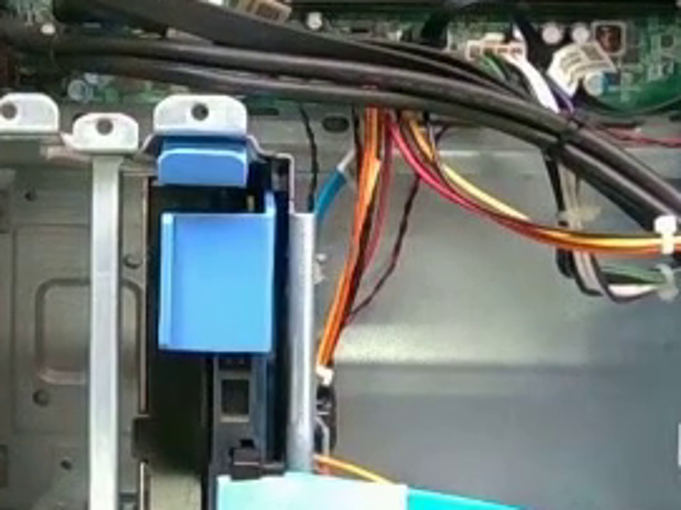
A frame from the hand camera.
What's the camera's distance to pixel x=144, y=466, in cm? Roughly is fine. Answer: 19 cm
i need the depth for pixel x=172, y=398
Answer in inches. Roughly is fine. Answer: 8 in
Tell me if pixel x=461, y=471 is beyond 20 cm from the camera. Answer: yes
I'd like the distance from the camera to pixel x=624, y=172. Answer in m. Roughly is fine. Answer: 0.27 m
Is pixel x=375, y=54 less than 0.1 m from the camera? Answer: no
